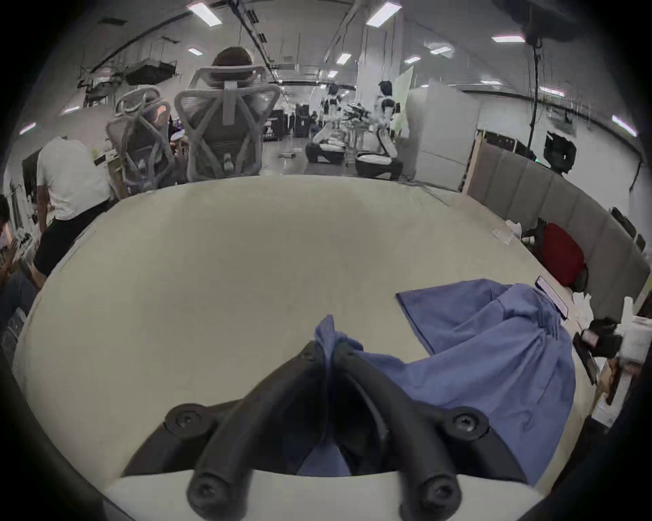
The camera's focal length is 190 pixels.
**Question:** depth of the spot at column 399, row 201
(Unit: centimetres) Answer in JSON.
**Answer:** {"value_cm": 61.6}

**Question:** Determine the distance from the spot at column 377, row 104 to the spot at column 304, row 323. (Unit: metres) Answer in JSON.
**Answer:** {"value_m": 3.034}

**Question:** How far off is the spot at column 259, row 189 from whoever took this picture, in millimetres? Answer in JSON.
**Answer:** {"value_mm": 607}

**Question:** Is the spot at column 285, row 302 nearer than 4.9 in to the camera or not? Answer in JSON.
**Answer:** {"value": false}

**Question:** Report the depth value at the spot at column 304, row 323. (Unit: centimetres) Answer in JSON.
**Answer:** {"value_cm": 23.3}

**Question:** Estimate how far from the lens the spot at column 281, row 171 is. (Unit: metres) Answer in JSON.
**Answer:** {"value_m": 2.724}

